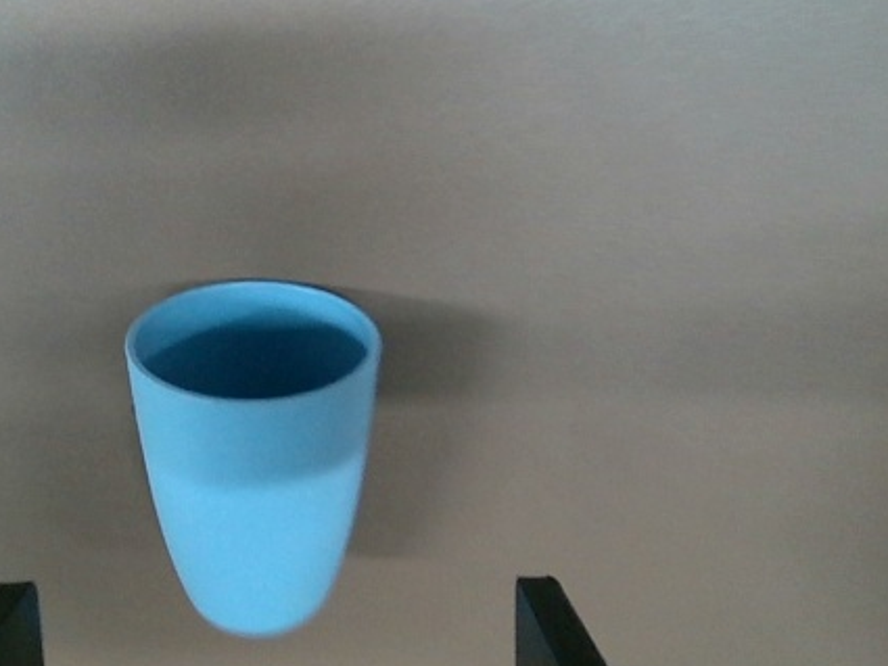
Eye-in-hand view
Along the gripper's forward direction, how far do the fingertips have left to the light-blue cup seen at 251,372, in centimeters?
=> That'd be 12.9 cm.
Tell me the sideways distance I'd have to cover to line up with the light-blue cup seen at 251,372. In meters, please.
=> 0.017 m to the left or so.
